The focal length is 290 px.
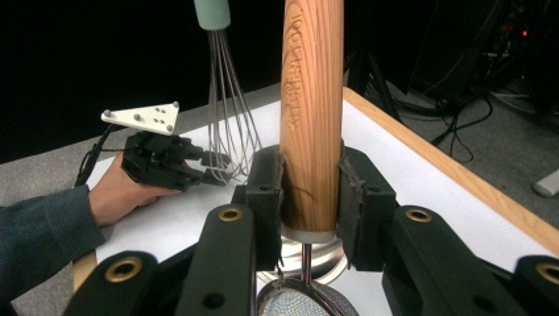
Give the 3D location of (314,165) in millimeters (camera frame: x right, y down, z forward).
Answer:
(11, 2, 92)

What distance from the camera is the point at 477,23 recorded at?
1.228 metres

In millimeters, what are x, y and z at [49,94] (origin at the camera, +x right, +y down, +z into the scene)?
(-966, -268, 1196)

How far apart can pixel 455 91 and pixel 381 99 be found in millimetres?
368

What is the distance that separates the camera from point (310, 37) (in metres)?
0.092

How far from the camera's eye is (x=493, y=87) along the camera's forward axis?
1.663 meters

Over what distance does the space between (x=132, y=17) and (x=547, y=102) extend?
6.257 feet

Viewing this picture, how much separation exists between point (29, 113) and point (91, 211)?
3.975ft

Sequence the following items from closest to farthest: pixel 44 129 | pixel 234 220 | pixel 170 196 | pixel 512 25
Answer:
1. pixel 234 220
2. pixel 170 196
3. pixel 44 129
4. pixel 512 25

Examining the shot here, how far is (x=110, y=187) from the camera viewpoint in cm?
36.4

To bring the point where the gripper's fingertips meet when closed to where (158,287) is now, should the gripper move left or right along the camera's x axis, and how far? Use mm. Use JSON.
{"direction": "left", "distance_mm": 33}

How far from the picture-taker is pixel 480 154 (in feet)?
4.421

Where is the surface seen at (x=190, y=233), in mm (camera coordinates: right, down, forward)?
(-121, 104, 390)

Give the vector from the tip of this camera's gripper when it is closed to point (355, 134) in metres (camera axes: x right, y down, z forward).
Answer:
(0.130, -0.048, 0.412)

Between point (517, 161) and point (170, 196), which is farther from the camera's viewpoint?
point (517, 161)

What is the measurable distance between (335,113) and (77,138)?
1.619 meters

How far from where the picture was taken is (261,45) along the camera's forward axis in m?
1.512

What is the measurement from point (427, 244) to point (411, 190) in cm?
40.7

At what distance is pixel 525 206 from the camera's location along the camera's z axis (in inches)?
44.85

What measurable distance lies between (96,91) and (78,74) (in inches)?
3.89

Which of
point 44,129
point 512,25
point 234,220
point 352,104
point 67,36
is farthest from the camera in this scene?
point 512,25

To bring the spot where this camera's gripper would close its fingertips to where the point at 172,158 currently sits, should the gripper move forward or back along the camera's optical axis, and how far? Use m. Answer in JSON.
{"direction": "forward", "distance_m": 0.277}

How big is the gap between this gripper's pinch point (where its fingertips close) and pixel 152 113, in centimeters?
27.3

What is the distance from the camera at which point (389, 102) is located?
4.815 feet

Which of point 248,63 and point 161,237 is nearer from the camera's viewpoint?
point 161,237

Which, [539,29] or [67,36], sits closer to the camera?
[67,36]

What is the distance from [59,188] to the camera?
50.99 inches
